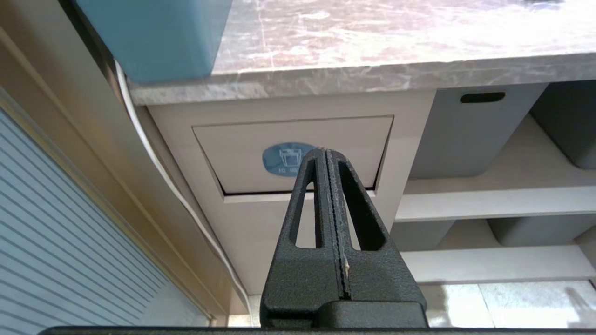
1. I want to know how far the spot at x=214, y=152 is from the camera. Measure in mm.
494
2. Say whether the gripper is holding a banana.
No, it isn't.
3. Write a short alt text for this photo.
A black gripper points towards a pale cabinet with a flap, beneath a marbled countertop and beside open shelves.
4. Is the ribbed bluish panel located at x=65, y=242 out past 700mm from the camera? Answer yes or no.
No.
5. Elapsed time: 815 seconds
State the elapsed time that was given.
The elapsed time given is 815 seconds.
6. So how far is the spot at x=416, y=43 from the ribbed bluish panel located at x=65, y=242 (mm)?
511
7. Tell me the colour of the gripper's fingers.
The gripper's fingers are black.
